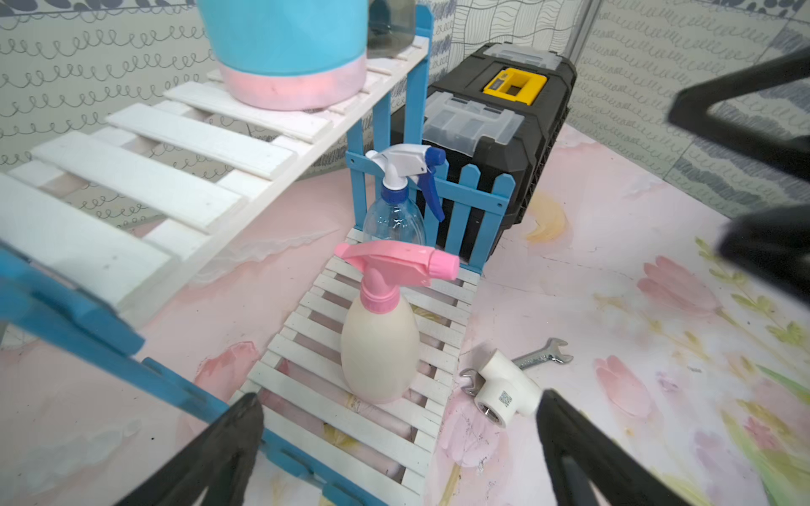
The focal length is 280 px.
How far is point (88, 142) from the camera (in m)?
0.125
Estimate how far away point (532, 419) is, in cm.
31.3
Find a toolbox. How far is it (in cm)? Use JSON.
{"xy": [496, 109], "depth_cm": 38.0}
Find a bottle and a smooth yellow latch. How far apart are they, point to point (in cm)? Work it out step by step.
Bottle: pixel (381, 332), depth ≈ 22.8 cm
Smooth yellow latch: pixel (516, 85), depth ≈ 44.6 cm
Gap in the image plane ≈ 36.1 cm
Depth gap = 44.6 − 22.8 = 21.8 cm
Total distance = √(gap in the image plane² + depth gap²) = √(36.1² + 21.8²) = 42.2 cm
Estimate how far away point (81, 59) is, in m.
0.353
